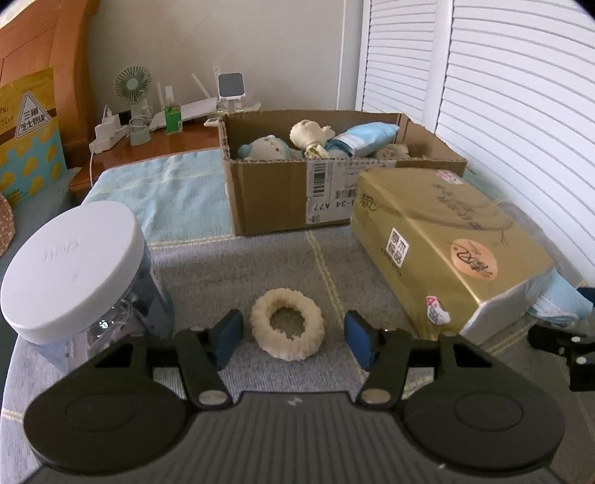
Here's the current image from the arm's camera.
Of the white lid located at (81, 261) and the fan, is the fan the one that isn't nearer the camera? yes
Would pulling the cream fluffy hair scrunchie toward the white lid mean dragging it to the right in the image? no
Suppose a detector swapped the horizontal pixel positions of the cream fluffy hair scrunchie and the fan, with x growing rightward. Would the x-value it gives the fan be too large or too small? too large
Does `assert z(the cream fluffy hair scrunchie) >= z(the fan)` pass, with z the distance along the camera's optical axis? no
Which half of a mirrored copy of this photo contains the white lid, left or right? right
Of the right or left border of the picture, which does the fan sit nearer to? left
